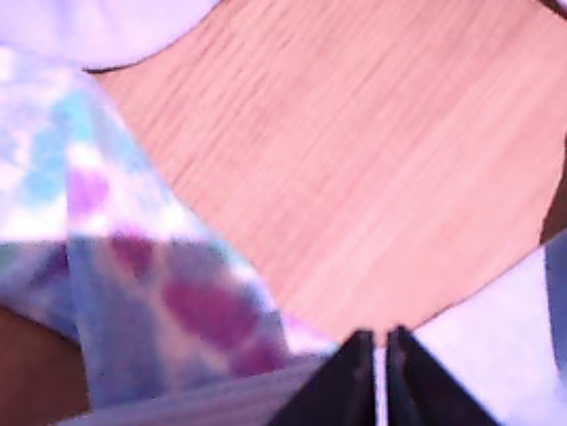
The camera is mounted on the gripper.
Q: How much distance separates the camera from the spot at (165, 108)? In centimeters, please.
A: approx. 30 centimeters
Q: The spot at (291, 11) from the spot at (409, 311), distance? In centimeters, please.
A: approx. 11 centimeters
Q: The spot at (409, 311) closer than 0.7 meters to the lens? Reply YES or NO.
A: YES
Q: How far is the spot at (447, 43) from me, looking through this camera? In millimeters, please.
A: approx. 317 millimeters
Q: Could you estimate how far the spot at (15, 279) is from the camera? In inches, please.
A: approx. 11 inches
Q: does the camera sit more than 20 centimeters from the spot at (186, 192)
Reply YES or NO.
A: YES
